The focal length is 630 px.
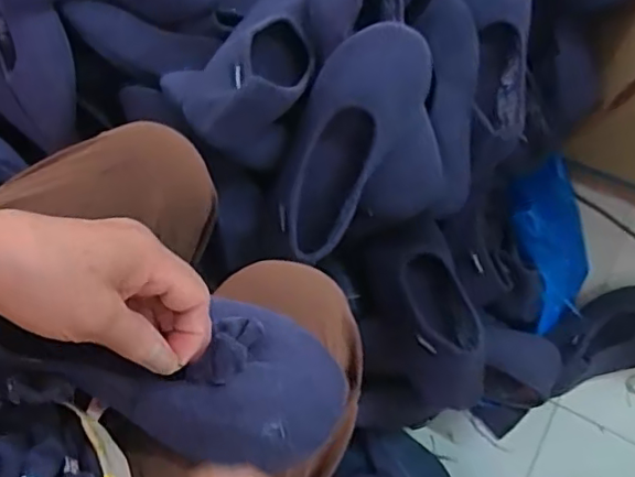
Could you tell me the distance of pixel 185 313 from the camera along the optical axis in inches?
12.78

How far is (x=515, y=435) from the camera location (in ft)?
3.01

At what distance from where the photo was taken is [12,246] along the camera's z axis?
0.26 metres

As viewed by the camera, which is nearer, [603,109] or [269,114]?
[269,114]

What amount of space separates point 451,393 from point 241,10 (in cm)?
47.0

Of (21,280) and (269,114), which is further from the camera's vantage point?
(269,114)

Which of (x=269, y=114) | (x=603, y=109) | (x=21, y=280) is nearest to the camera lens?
(x=21, y=280)

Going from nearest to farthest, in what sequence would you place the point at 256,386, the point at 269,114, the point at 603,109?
1. the point at 256,386
2. the point at 269,114
3. the point at 603,109

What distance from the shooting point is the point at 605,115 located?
0.94 meters

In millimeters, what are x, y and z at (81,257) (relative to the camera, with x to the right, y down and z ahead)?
(-110, 8, 276)

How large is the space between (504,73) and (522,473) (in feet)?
1.68

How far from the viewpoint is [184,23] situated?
668 millimetres

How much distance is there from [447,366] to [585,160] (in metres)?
0.49

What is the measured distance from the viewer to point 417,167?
0.67 meters

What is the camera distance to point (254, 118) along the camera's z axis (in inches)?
23.42

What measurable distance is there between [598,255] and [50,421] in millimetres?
885

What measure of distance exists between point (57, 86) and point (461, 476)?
0.71 metres

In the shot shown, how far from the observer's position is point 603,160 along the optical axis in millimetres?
1043

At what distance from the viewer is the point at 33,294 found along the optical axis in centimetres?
26.5

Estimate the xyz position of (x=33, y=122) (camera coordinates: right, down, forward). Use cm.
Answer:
(-33.3, -13.7, 69.8)

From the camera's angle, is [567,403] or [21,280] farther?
[567,403]

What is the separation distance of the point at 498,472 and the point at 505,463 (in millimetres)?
15

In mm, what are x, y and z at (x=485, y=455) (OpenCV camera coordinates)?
(213, 293, 901)
